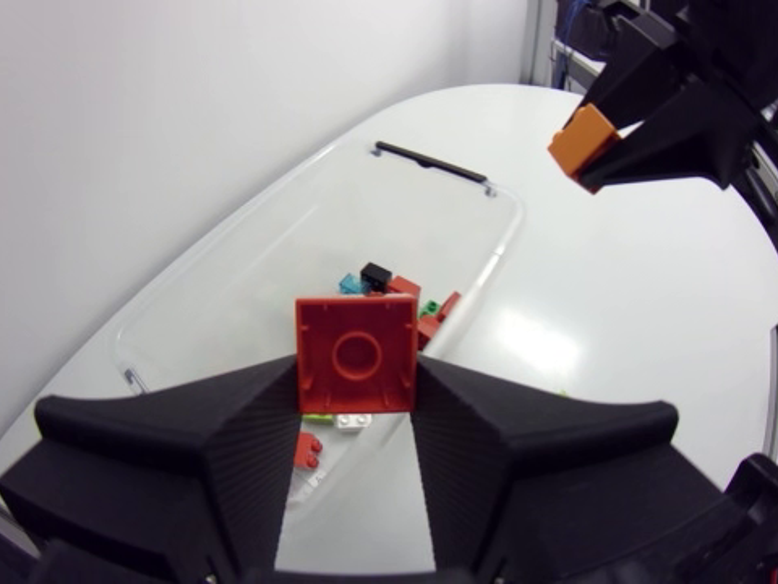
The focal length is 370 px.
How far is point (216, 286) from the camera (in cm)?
27.4
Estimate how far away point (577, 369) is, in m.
0.335
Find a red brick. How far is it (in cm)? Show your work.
Location: (357, 352)
Edge pixels: (297, 358), (415, 352)
Apparent size = √((415 − 297)² + (358 − 352)²) = 118 px
Actual size ≈ 3.0 cm
Depth = focal length × actual size / apparent size = 370 × 3.0 / 118 = 9.4 cm
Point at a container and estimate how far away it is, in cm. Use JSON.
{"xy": [258, 258], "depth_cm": 30.0}
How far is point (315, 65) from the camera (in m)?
0.561
